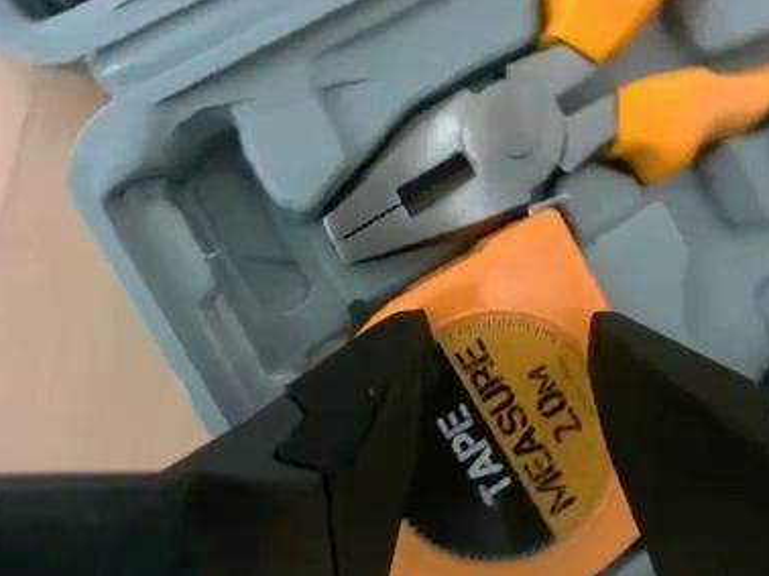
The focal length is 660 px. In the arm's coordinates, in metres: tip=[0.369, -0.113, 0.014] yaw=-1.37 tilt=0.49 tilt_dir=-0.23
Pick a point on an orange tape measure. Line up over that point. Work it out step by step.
Orange tape measure: pixel (511, 406)
Going straight down, the gripper lands at: (518, 338)
Gap right in the picture ≈ -0.005 m
Gap up in the picture ≈ -0.008 m
Picture right, in the arm's axes = (cos(yaw), sin(yaw)) = (cos(-1.37), sin(-1.37)) = (0.199, -0.980)
Picture up, in the arm's axes = (-sin(yaw), cos(yaw)) = (0.980, 0.199)
Move = gap right × picture right + gap up × picture up = -0.005 × (0.199, -0.980) + (-0.008) × (0.980, 0.199) = (-0.009, 0.003) m
Target = tip + move = (0.369, -0.113) + (-0.009, 0.003) = (0.360, -0.110) m
Length of the move = √((-0.009)² + 0.003²) = 0.009 m
Lined up before moving (within 0.02 m)? 0.009 < 0.02, so yes
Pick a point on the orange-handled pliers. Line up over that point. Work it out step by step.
Orange-handled pliers: pixel (666, 117)
Going straight down, the gripper lands at: (518, 338)
Gap right in the picture ≈ 0.026 m
Gap up in the picture ≈ 0.038 m
Picture right, in the arm's axes = (cos(yaw), sin(yaw)) = (cos(-1.37), sin(-1.37)) = (0.199, -0.980)
Picture up, in the arm's axes = (-sin(yaw), cos(yaw)) = (0.980, 0.199)
Move = gap right × picture right + gap up × picture up = 0.026 × (0.199, -0.980) + 0.038 × (0.980, 0.199) = (0.042, -0.018) m
Target = tip + move = (0.369, -0.113) + (0.042, -0.018) = (0.411, -0.131) m
Length of the move = √(0.042² + (-0.018)²) = 0.046 m
Lined up before moving (within 0.02 m)? 0.046 ≥ 0.02, so no
